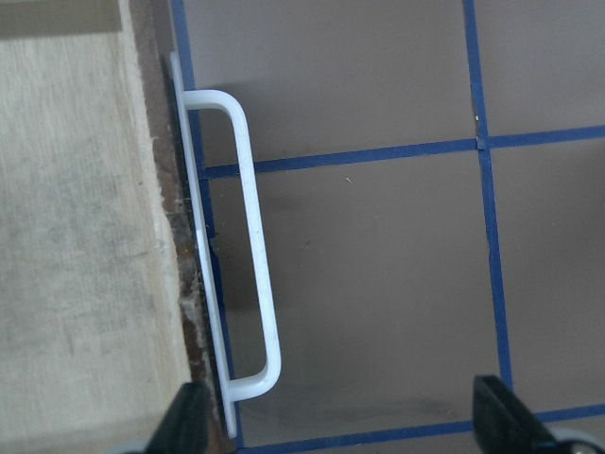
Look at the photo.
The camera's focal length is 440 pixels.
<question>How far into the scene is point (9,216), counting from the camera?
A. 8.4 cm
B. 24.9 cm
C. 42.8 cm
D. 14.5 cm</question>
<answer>B. 24.9 cm</answer>
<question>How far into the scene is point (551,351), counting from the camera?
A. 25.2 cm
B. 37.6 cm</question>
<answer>B. 37.6 cm</answer>
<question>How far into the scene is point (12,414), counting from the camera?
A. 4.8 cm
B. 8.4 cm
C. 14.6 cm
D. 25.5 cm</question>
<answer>D. 25.5 cm</answer>
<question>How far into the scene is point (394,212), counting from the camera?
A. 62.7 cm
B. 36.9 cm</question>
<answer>B. 36.9 cm</answer>
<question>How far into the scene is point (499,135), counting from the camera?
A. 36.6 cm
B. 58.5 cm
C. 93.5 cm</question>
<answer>A. 36.6 cm</answer>
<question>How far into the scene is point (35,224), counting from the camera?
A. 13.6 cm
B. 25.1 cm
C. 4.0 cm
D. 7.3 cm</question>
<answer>B. 25.1 cm</answer>
